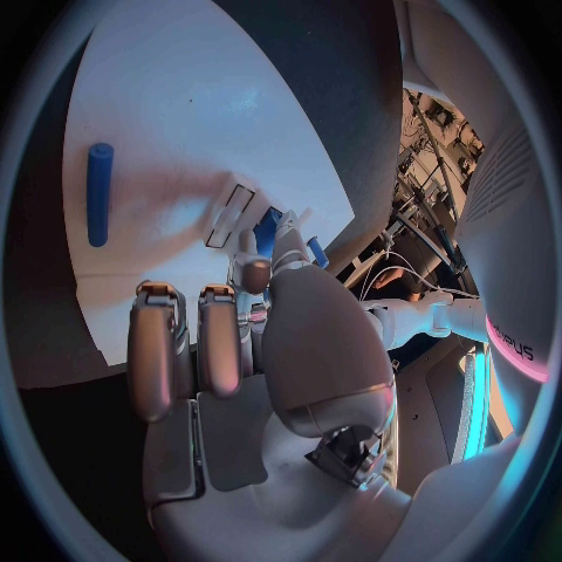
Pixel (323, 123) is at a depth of 112 mm.
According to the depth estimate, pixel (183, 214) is 105 mm from the camera.
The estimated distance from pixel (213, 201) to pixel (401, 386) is 3573 mm.
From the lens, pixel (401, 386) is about 2156 mm away.
